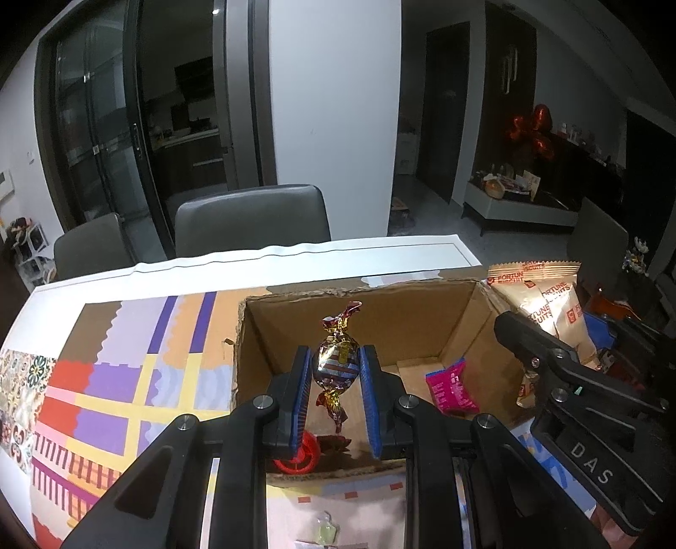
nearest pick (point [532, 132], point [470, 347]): Point [470, 347].
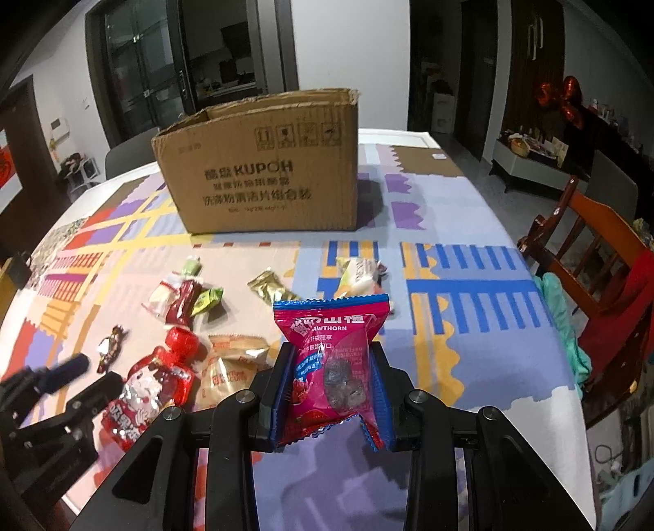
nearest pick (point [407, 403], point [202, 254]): Point [407, 403].
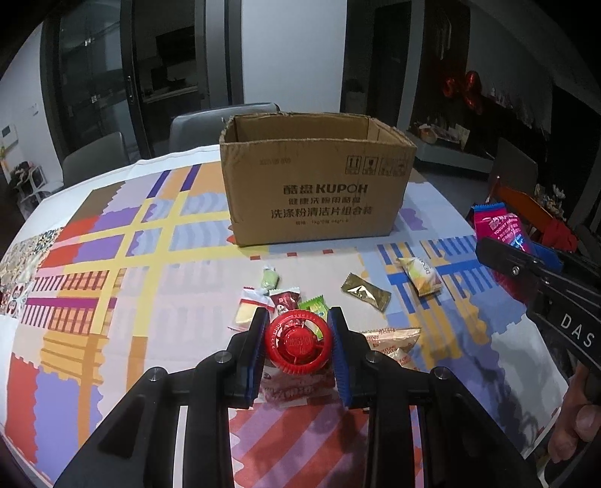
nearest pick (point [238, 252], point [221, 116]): Point [238, 252].
